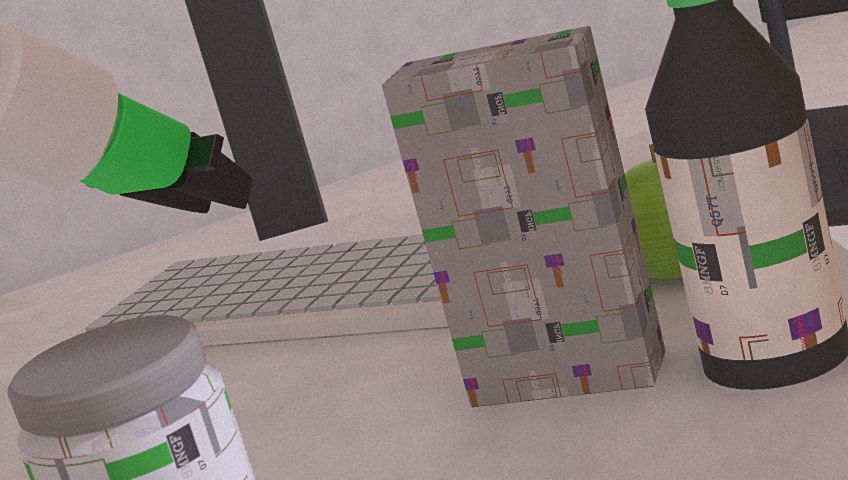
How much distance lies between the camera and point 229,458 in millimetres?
520

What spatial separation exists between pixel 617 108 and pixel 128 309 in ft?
11.46

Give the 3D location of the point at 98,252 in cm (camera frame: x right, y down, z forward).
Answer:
(-91.0, 3.5, 428.3)

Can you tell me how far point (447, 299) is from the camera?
73.9 centimetres

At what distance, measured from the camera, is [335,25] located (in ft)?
14.25

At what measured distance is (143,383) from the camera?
19.49 inches

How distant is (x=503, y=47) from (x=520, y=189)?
67 millimetres

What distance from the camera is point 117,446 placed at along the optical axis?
19.41 inches

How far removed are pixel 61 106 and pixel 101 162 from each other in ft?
0.14

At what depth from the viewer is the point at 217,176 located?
82.6 centimetres

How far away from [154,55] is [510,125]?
362.8cm

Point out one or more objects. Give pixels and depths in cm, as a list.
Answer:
- jar [127,407]: 49.4 cm

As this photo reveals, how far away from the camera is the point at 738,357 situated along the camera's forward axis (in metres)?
0.69

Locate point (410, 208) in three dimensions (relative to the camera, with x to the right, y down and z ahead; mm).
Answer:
(-10, -23, 1120)

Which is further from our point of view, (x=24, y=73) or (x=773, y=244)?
(x=24, y=73)

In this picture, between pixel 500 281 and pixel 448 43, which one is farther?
pixel 448 43

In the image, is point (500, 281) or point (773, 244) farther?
point (500, 281)

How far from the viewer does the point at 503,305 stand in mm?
732
